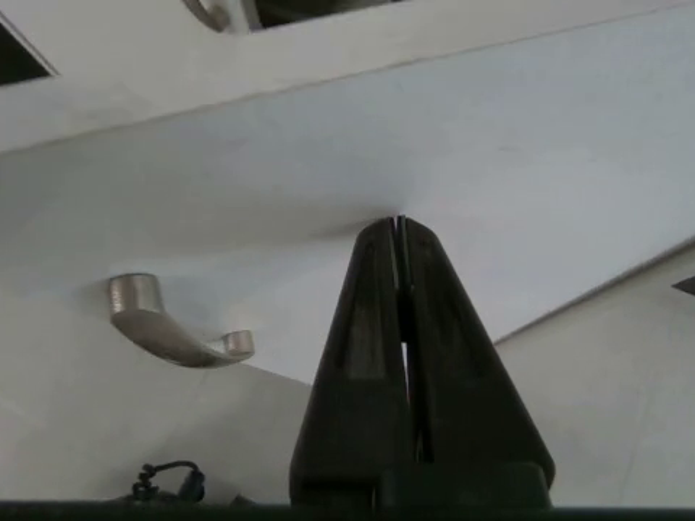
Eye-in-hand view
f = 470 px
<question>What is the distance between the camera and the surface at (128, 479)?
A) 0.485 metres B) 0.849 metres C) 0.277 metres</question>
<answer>B</answer>
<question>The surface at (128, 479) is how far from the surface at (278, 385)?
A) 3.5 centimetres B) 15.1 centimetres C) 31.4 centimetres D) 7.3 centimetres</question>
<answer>C</answer>
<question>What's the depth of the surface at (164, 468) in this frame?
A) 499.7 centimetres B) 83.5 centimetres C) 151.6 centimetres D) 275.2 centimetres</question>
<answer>B</answer>
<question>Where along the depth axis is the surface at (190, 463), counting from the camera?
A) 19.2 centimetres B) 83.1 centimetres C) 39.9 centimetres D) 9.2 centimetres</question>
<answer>B</answer>
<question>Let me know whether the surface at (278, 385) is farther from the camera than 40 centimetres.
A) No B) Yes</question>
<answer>B</answer>
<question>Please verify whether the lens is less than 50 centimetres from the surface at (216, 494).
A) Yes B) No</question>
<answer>B</answer>
